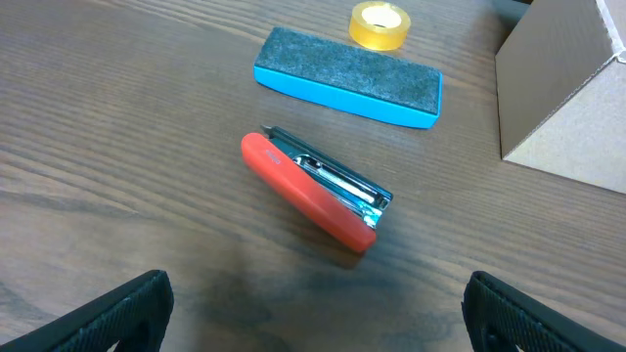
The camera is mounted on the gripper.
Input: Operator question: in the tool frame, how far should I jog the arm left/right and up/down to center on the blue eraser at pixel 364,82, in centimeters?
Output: Right: 3.7 centimeters and up: 3.0 centimeters.
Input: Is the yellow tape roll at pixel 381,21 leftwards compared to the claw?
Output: No.
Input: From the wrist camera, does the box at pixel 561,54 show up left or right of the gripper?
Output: Right.
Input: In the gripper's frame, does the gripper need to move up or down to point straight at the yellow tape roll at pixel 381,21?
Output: Up.
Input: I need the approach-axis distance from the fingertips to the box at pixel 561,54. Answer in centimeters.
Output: 15.1 centimeters.
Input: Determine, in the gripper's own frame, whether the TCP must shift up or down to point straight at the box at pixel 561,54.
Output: Up.
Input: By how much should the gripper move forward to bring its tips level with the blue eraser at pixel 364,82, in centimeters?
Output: 17.5 centimeters.
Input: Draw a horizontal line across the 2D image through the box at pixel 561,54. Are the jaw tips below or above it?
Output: Below.
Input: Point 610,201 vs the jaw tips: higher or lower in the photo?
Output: Higher.
